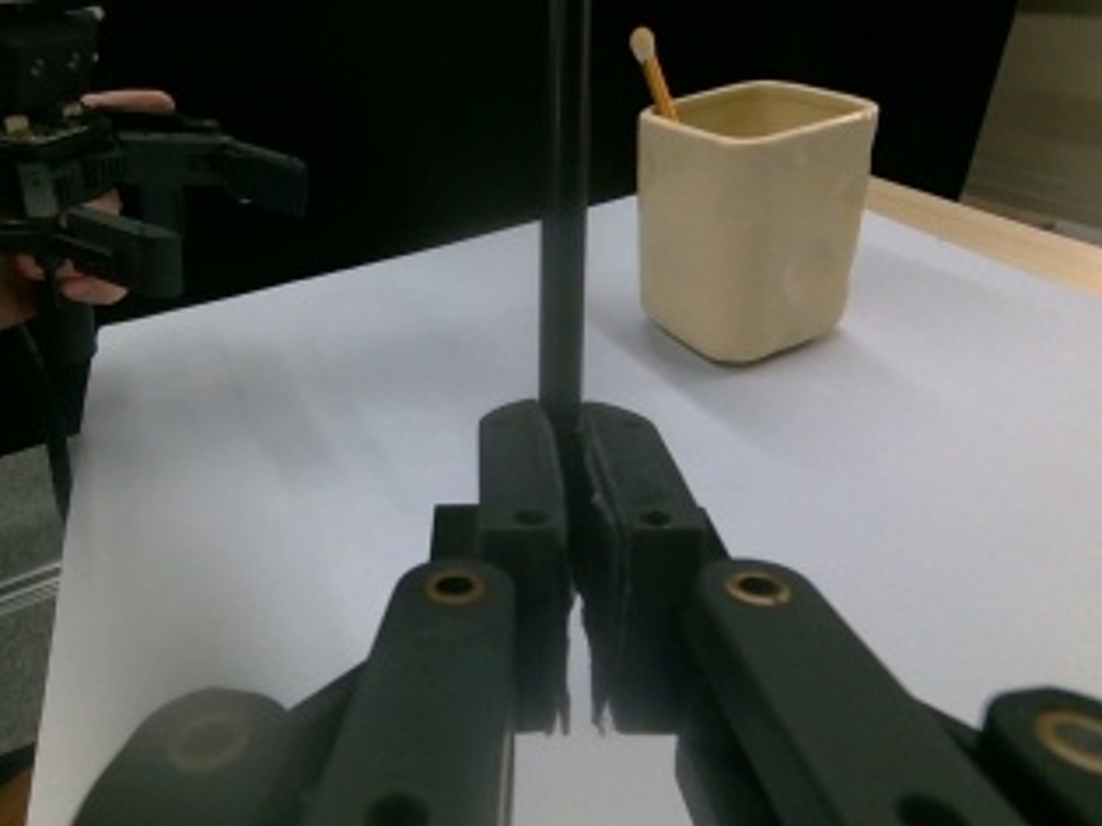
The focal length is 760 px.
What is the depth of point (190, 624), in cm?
27.5
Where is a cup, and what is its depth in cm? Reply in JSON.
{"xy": [757, 218], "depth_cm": 31.8}
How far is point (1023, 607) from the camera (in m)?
0.24
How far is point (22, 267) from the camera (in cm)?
32.2
